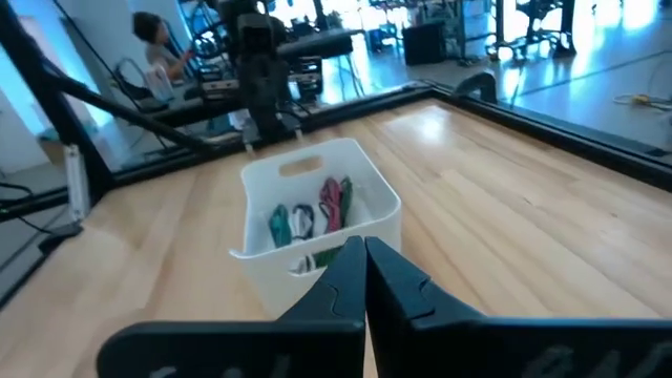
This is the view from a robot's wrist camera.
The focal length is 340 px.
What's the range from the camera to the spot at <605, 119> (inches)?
88.0
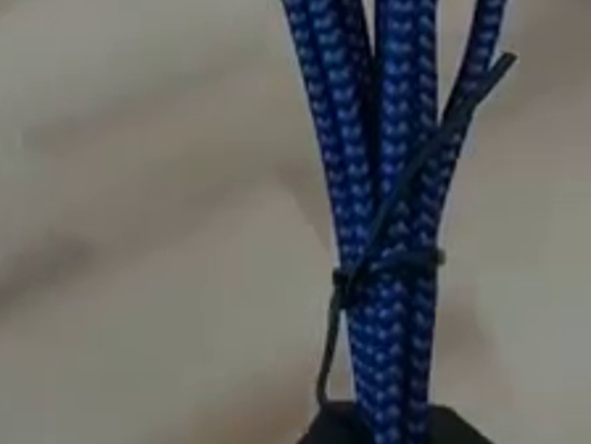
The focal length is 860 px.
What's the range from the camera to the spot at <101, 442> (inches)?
8.2
